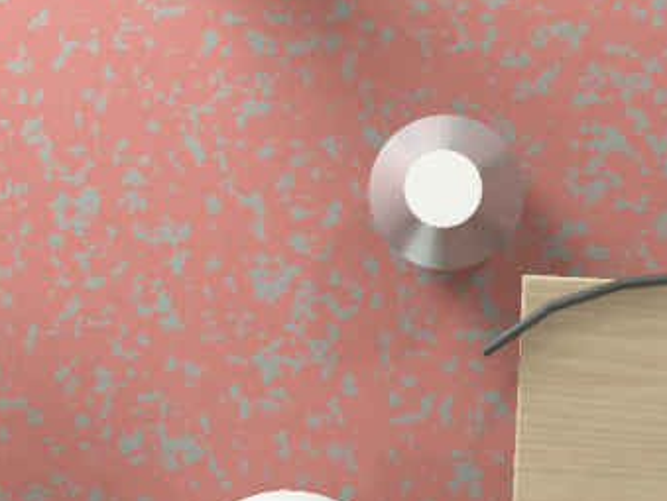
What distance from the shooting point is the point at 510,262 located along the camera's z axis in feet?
2.092

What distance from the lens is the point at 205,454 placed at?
657mm

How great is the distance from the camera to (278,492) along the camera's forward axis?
2.118 feet

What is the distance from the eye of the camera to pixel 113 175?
2.167 feet

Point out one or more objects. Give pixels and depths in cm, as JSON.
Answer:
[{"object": "bottle", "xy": [445, 191], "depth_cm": 49.0}]

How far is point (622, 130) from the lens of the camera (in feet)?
2.067
